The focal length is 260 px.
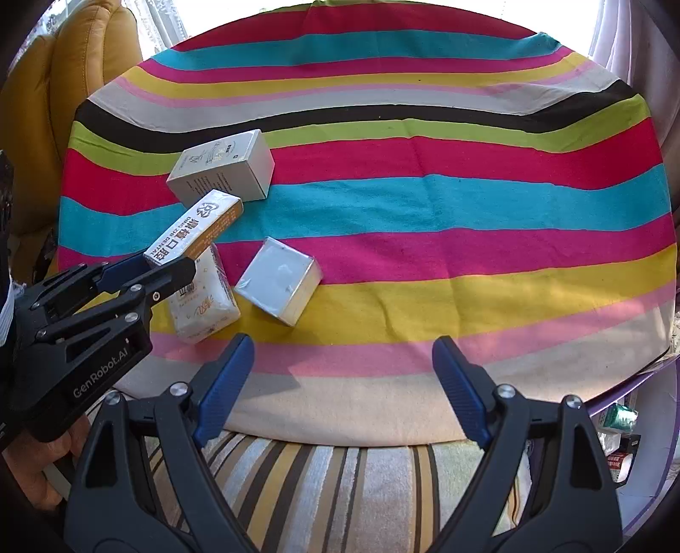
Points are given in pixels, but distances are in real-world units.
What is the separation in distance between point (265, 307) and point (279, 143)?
0.710ft

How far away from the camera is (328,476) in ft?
0.380

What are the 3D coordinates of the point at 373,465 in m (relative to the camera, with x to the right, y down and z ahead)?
(0.018, 0.121, 0.124)

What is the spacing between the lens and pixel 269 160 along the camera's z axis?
0.244 metres

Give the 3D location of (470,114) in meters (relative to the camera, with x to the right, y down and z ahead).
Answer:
(0.178, -0.211, 0.292)

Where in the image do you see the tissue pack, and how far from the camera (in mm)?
(204,304), 165 mm

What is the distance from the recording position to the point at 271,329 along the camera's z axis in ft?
0.598

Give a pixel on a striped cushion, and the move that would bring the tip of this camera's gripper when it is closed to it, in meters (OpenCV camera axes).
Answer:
[340, 489], offset (-0.003, 0.088, -0.024)

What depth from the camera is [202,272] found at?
17.7 centimetres

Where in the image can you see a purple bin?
(638,426)

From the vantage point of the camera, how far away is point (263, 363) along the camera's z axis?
0.171 meters

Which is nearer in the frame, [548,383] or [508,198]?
[548,383]

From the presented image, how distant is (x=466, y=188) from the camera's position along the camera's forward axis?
0.226 metres

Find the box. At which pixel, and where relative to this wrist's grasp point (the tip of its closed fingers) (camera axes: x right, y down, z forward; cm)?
(194, 230), offset (-10.2, -6.0, 2.5)

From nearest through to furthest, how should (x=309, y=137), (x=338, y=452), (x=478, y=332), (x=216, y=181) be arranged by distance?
(x=338, y=452) → (x=478, y=332) → (x=216, y=181) → (x=309, y=137)

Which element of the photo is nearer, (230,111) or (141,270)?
(141,270)

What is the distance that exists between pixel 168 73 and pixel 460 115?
1.730 ft

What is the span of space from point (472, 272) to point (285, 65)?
47.5 centimetres

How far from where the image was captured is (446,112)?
29.4 cm

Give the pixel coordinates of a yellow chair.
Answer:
[85,64]

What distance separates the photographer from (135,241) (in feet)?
0.788

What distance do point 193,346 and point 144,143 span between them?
339 mm
